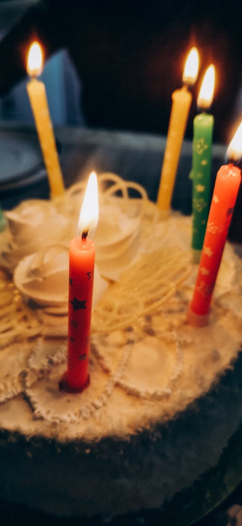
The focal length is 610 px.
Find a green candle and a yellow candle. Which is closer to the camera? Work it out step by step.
Green candle: pixel (202, 163), depth: about 26.9 cm
Yellow candle: pixel (176, 133), depth: about 29.6 cm
Compare the depths: 26.9 < 29.6
Closer: green candle
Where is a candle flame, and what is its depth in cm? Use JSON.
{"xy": [89, 208], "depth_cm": 19.8}
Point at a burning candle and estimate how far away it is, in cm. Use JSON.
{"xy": [82, 292], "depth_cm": 20.3}
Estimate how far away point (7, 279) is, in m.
0.274
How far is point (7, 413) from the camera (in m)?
0.229
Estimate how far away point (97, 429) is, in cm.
22.4
